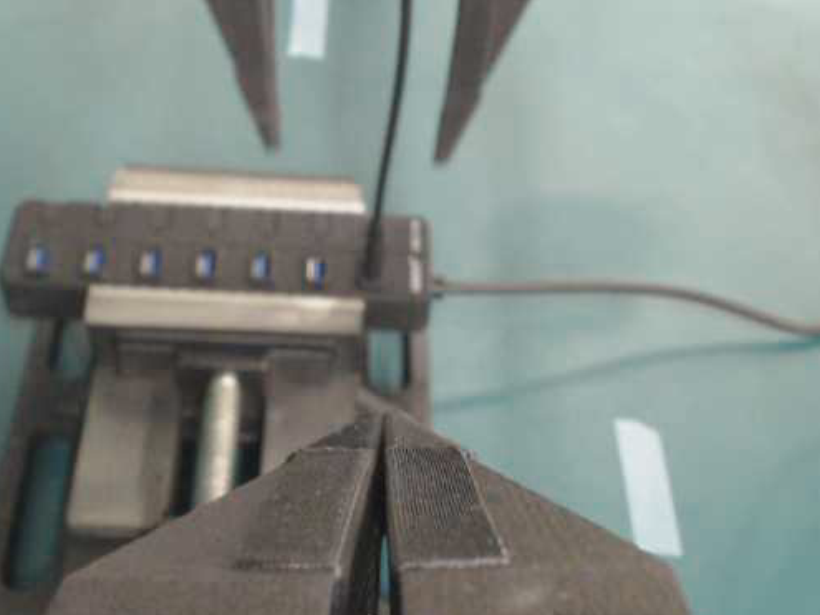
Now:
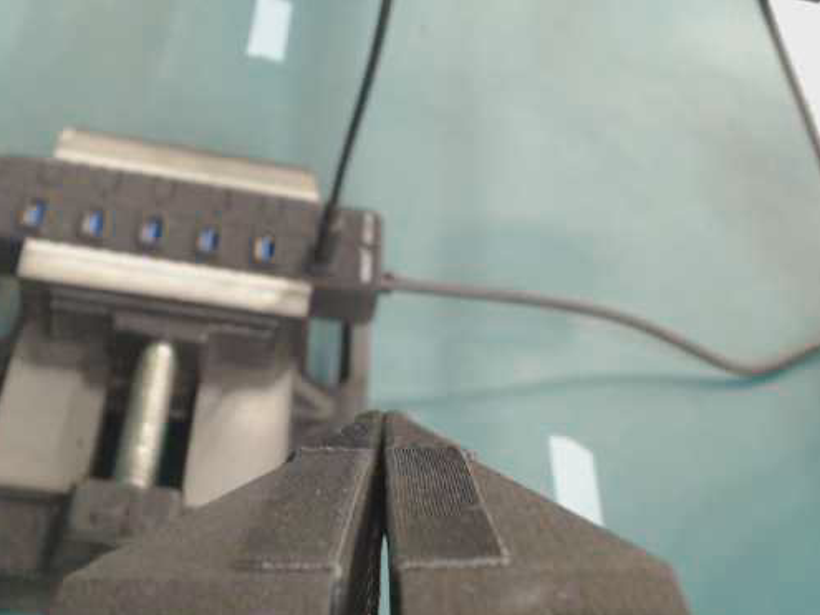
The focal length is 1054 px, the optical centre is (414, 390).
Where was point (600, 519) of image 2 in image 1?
[670, 500]
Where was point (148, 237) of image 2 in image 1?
[203, 271]
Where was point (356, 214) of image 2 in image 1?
[403, 222]
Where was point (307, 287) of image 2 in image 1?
[359, 303]
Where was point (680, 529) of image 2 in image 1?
[752, 503]
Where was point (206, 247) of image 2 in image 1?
[259, 274]
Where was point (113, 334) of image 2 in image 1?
[180, 368]
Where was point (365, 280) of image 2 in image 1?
[415, 289]
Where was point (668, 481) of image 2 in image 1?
[738, 455]
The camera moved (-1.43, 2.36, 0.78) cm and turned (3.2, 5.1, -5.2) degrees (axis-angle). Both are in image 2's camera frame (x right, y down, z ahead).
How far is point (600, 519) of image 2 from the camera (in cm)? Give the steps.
Match in image 1: (670, 500)
Lens distortion: small
Corrected for the turn = (670, 500) rotated by (-3.2, -5.1, 5.2) degrees = (561, 576)
Parallax in y = 576 - 519 = 57 px
Pixels from centre = 576 - 390 = 186 px
Depth = (focal length * move down - pixels from centre * move ahead) / parallax = (1054 * 2.36 - 186 * 0.78) / 57 = (2487.44 - 145.08) / 57 = 2342.36 / 57 = 41.1 cm
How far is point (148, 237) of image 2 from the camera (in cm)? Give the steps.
Match in image 1: (203, 271)
Lens distortion: small
Corrected for the turn = (203, 271) rotated by (-3.2, -5.1, 5.2) degrees = (114, 305)
Parallax in y = 305 - 237 = 68 px
Pixels from centre = 305 - 390 = -85 px
Depth = (focal length * move down - pixels from centre * move ahead) / parallax = (1054 * 2.36 - (-85) * 0.78) / 68 = (2487.44 - (-66.3)) / 68 = 2553.74 / 68 = 37.6 cm
